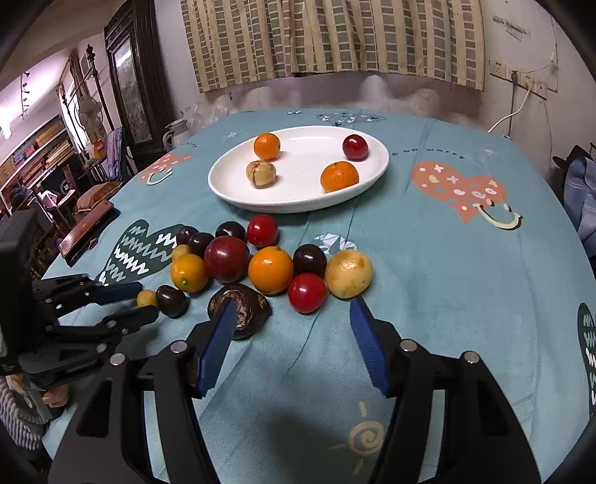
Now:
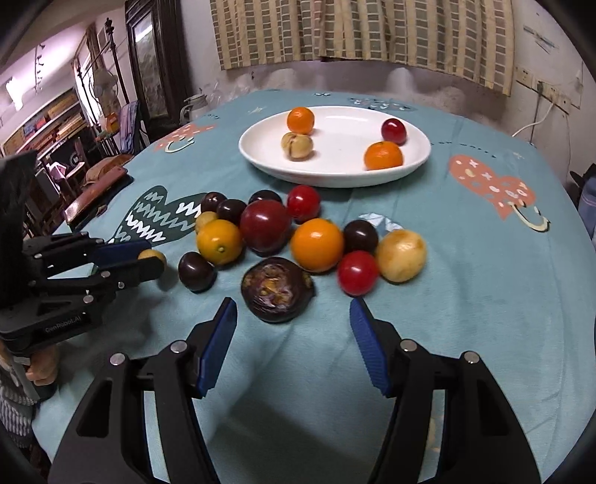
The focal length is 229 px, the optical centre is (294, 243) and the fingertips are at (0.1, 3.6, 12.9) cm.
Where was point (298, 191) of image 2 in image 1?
[256, 221]
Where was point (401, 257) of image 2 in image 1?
[343, 277]
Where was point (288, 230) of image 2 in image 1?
[247, 258]
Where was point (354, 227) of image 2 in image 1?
[302, 251]
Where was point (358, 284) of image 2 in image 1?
[306, 303]
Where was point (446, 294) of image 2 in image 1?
[395, 307]
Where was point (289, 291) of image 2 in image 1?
[244, 312]
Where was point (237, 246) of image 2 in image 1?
[202, 277]
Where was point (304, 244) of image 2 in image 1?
[258, 270]
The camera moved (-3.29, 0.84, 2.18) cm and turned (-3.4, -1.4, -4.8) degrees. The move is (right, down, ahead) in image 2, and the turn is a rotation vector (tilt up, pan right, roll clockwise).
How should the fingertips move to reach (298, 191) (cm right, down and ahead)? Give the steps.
In image 1: (256, 221)
Lens distortion: small
Without the rotation = (256, 221) rotated by (3.4, 1.4, 4.8) degrees = (264, 204)
Disparity in x = 264 - 298 = -34 px
Pixels from centre = 264 - 294 = -30 px
Depth = (focal length * move right - pixels from centre * move ahead) / disparity = (229 * (-3.29) - (-30) * 2.18) / (-34) = (-753.41 - (-65.4)) / (-34) = -688.01 / (-34) = 20.2 cm
Right of the camera = (x - centre x) * depth / focal length = (298 - 294) * 20.2 / 229 = 0.4 cm
Down from the camera = (y - centre y) * depth / focal length = (191 - 243) * 20.2 / 229 = -4.6 cm
Offset = (right, down, depth) - fingertips = (0.4, -4.6, 20.2) - (0.1, 3.6, 12.9) = (0.3, -8.2, 7.3) cm
Between the fingers? no
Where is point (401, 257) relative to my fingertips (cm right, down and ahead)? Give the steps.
In image 1: (343, 277)
Lens distortion: too large to triangulate
Depth by eye ≈ 14.2 cm
Right of the camera ≈ 7.2 cm
Down from the camera ≈ 1.0 cm
Offset = (right, down, depth) - fingertips = (7.2, 1.0, 14.2) - (0.1, 3.6, 12.9) = (7.1, -2.6, 1.3) cm
Between the fingers? no
